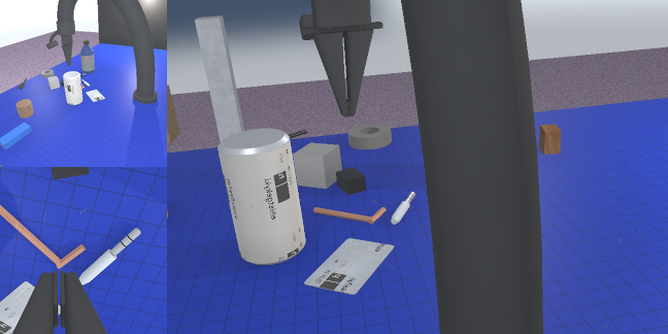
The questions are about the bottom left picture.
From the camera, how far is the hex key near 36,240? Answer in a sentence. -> The z-distance from the camera to the hex key near 36,240 is 0.206 meters.
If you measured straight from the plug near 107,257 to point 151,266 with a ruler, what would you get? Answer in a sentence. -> The direct distance between the plug near 107,257 and point 151,266 works out to 0.046 meters.
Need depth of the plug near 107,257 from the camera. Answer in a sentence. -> Along the camera's viewing axis, the plug near 107,257 is 0.214 meters out.
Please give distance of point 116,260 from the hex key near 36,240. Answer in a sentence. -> In the real scene, point 116,260 and the hex key near 36,240 are separated by 0.074 meters, point to point.
